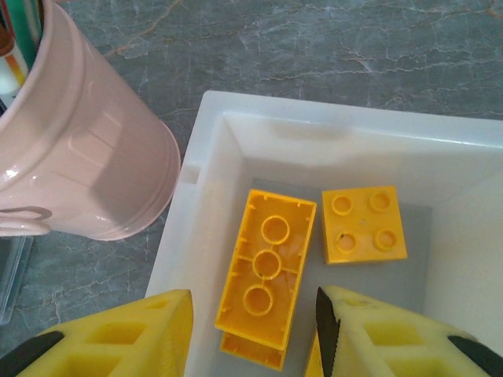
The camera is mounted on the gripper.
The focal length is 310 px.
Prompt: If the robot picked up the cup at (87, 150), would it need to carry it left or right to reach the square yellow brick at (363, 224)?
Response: right

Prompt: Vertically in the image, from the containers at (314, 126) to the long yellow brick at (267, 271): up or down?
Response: down

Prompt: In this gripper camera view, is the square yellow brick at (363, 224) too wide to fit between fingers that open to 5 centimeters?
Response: no

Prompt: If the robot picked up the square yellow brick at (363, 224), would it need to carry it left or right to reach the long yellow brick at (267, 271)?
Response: left

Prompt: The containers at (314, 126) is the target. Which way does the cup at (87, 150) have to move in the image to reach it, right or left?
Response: right

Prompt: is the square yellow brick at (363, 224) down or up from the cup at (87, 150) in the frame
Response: down

